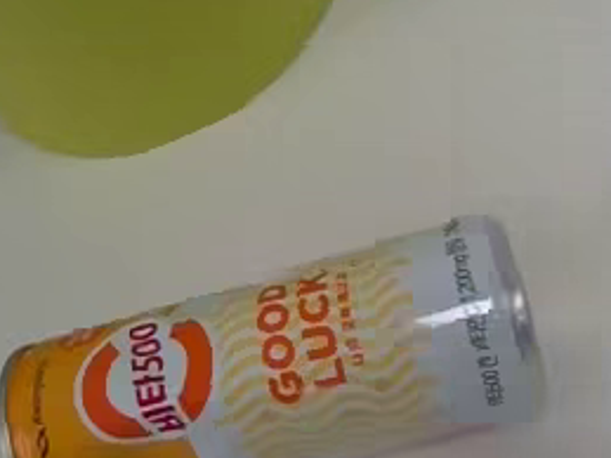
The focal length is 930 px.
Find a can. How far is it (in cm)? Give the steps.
Position in the image: (449, 329)
Edges: (3, 445), (528, 309)
Apparent size = sqrt((528 - 3)^2 + (445 - 309)^2) = 542 px
Physical size: about 13.3 cm
Depth = focal length * physical size / apparent size = 930 * 13.3 / 542 = 22.8 cm
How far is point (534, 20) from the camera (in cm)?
31.9
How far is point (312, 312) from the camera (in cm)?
21.9
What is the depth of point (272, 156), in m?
0.319
